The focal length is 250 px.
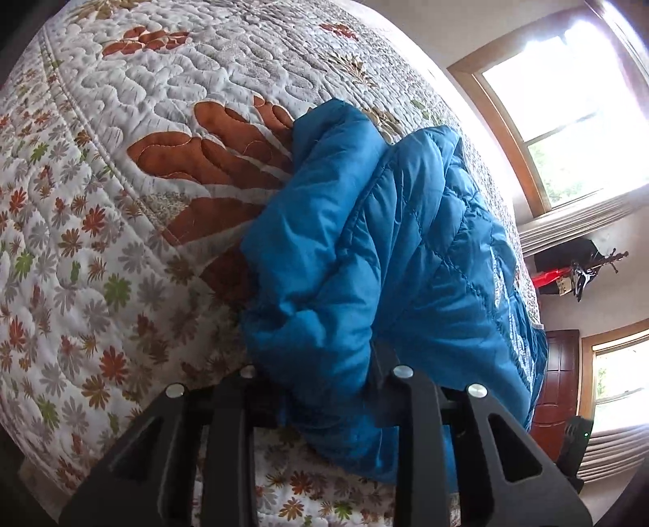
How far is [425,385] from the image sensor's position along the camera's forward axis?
6.7cm

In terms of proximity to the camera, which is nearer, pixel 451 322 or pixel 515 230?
pixel 451 322

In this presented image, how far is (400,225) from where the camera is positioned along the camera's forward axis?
110 mm

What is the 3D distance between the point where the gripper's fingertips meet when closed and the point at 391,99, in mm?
294

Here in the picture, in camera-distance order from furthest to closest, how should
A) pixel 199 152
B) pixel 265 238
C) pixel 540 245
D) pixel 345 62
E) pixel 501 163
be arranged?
pixel 540 245, pixel 501 163, pixel 345 62, pixel 199 152, pixel 265 238

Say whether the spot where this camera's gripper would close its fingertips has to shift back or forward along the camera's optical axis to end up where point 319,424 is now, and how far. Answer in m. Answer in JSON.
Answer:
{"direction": "back", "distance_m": 0.051}

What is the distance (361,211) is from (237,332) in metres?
0.071

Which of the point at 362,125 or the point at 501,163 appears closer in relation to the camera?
the point at 362,125

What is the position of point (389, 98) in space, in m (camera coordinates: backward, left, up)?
(-0.259, -0.081, 0.216)

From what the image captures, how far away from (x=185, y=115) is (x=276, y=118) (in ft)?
0.201

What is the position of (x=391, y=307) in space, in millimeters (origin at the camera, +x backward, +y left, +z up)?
(-121, -33, -21)

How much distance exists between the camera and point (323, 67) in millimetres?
192

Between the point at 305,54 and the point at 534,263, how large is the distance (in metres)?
2.542

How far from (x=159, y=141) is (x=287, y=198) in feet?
0.263

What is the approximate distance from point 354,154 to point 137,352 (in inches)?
4.77

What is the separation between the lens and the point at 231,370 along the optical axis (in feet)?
0.299

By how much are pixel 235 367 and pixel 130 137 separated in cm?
12.4

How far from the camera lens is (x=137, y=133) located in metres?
0.086

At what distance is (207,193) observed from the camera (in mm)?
104

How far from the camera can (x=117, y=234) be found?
76mm

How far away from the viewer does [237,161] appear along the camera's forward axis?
11.7 cm

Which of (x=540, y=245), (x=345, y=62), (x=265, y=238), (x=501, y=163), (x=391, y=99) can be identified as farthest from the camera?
(x=540, y=245)

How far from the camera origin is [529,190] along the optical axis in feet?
4.806

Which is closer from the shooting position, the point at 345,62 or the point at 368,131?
the point at 368,131

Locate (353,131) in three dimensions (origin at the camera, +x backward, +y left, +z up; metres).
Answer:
(-0.108, -0.013, 0.065)

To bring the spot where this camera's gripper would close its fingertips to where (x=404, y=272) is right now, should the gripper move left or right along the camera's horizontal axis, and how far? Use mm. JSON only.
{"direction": "right", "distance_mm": 39}

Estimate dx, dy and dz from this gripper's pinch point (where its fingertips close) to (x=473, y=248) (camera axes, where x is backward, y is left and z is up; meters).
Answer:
(0.000, -0.089, 0.046)
